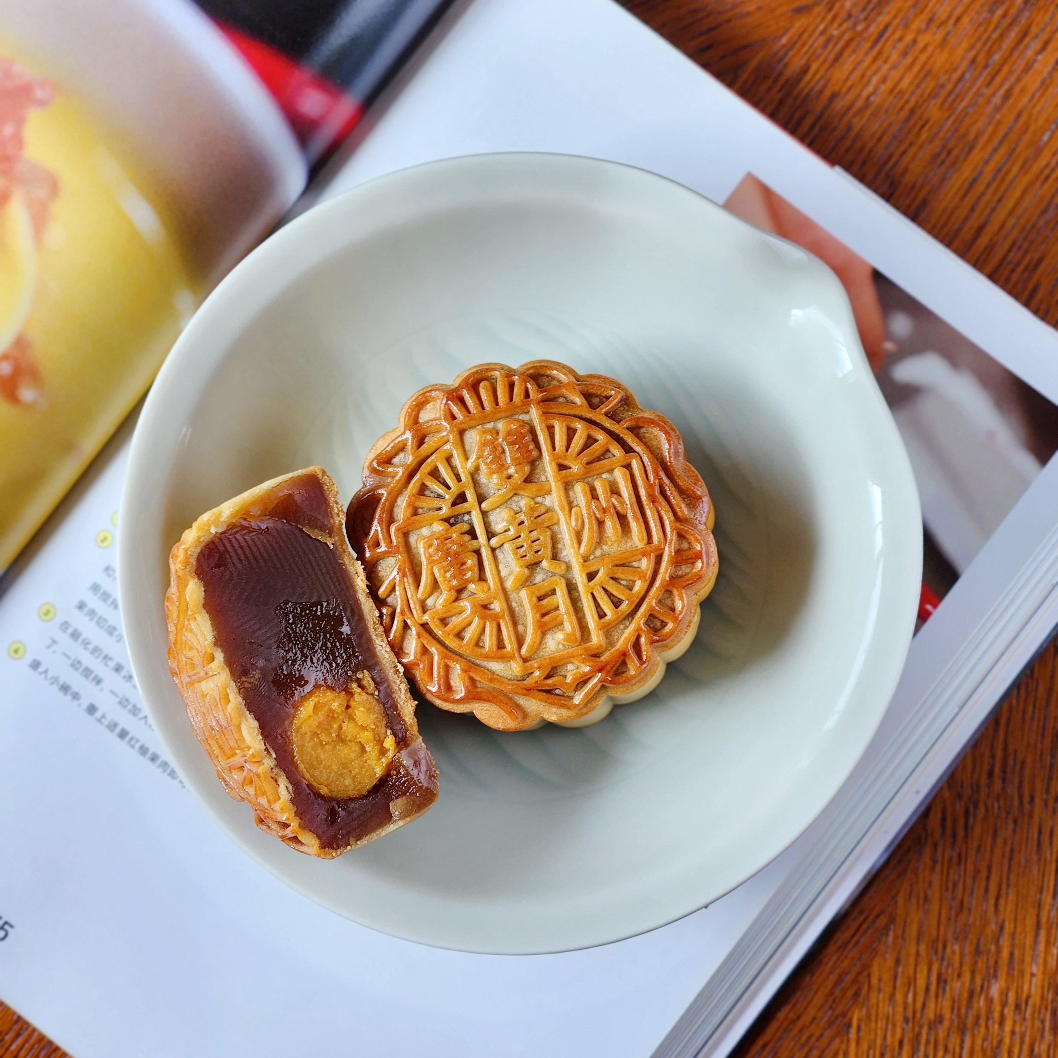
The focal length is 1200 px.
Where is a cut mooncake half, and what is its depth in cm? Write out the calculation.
Position in the image: (295, 670)
Opposite edges: (235, 498), (352, 847)
Size in the image = √((352 - 235)² + (847 - 498)²) = 368 px
True size ≈ 7.4 cm
Depth = focal length · true size / size in the image = 1200 · 7.4 / 368 = 24.1 cm
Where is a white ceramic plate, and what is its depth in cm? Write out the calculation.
Position in the image: (735, 427)
Opposite edges: (386, 180), (742, 878)
Size in the image = √((742 - 386)² + (878 - 180)²) = 784 px
True size ≈ 17.6 cm
Depth = focal length · true size / size in the image = 1200 · 17.6 / 784 = 26.9 cm
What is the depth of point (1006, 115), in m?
0.317
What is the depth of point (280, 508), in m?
0.248
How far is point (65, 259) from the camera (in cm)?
30.6
